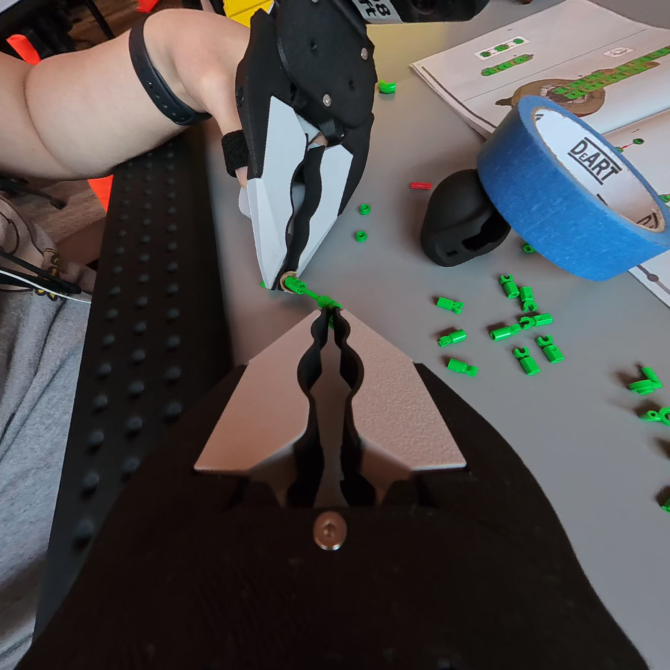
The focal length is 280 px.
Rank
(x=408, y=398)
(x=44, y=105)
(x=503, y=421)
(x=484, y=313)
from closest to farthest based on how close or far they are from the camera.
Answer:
(x=408, y=398) < (x=503, y=421) < (x=484, y=313) < (x=44, y=105)

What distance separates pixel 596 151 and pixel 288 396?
0.214 m

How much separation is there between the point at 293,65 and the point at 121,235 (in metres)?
0.192

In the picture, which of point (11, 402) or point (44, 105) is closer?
point (11, 402)

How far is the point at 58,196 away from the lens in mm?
1787

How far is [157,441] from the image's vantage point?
14.5cm

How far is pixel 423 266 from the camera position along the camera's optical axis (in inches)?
7.26

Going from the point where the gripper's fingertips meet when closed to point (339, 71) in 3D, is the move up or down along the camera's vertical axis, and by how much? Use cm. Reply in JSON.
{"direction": "up", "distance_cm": 13.9}

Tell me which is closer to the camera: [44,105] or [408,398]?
[408,398]

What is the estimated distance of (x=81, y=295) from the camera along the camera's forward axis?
244 mm

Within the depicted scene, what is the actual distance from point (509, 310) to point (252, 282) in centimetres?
17.0

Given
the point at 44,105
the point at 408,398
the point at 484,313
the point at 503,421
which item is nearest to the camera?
the point at 408,398

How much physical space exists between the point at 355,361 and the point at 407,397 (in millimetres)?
23

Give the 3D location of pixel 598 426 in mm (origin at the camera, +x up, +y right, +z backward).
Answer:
(-41, 119, -127)

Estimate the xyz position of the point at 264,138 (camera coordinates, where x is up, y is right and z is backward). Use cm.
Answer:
(10.4, -3.7, -14.9)

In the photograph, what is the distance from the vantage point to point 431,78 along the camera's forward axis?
27.7 centimetres

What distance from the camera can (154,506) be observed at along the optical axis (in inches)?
2.26

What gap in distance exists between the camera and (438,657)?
0.038 meters

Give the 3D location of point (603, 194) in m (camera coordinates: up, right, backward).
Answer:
(0.080, 0.154, -0.161)

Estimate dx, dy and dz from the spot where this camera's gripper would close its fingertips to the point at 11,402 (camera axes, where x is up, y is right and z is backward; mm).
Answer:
(-57, -207, -28)

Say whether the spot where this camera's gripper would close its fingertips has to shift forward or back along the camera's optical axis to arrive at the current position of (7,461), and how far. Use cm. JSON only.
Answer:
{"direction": "forward", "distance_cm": 2.8}

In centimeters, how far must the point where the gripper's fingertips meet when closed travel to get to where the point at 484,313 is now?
8.8

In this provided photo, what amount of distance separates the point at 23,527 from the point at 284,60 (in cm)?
31.8

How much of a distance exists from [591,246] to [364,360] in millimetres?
111

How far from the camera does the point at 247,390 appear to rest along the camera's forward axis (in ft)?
0.279

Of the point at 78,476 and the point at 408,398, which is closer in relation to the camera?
the point at 408,398

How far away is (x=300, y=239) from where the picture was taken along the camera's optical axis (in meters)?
0.188
